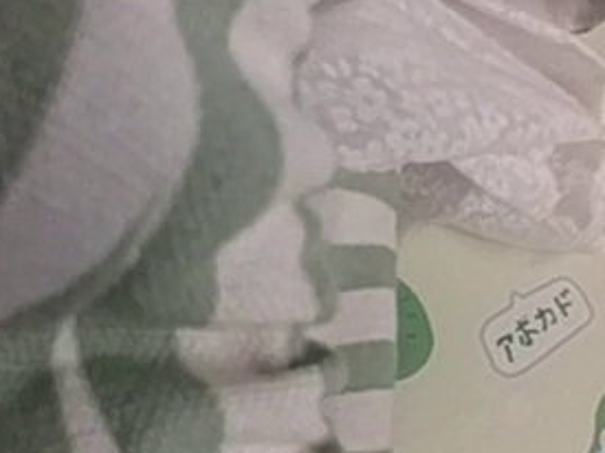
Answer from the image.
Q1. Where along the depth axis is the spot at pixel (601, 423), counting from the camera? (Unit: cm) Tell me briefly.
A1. The range from the camera to the spot at pixel (601, 423) is 23.3 cm.

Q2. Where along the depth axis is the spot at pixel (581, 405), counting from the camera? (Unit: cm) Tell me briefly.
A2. The range from the camera to the spot at pixel (581, 405) is 23.3 cm.

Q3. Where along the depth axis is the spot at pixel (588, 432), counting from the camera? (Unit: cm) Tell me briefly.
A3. The range from the camera to the spot at pixel (588, 432) is 23.0 cm.

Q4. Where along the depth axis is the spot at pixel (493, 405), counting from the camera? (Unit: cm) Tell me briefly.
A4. The range from the camera to the spot at pixel (493, 405) is 22.6 cm.

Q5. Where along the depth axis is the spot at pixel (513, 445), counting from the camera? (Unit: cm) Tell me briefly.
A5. The range from the camera to the spot at pixel (513, 445) is 22.3 cm.

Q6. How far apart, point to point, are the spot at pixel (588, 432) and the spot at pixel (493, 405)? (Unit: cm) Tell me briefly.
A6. The spot at pixel (588, 432) and the spot at pixel (493, 405) are 3.7 cm apart.

